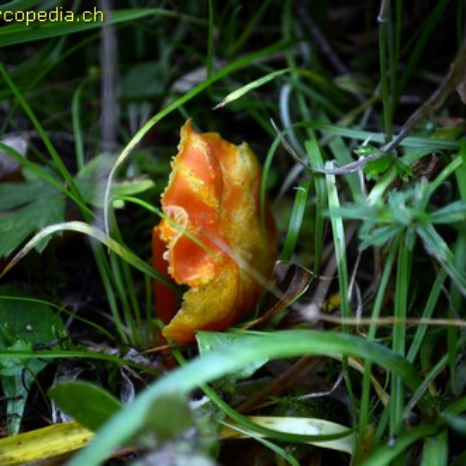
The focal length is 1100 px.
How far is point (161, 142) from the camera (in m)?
0.358
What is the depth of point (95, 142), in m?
0.348
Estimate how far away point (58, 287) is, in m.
0.314
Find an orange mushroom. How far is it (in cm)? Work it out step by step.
Pixel: (211, 235)
Opposite edges: (192, 339), (217, 134)
Span in the image = √((217 - 192)² + (339 - 134)²) = 207 px
True span ≈ 5.1 cm
Depth = focal length · true span / span in the image = 1100 · 5.1 / 207 = 27.1 cm
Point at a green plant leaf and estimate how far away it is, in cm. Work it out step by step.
Pixel: (13, 335)
Opposite edges: (6, 287), (17, 432)
Span in the image = √((17 - 6)² + (432 - 287)²) = 145 px
True span ≈ 3.8 cm
Depth = focal length · true span / span in the image = 1100 · 3.8 / 145 = 28.8 cm
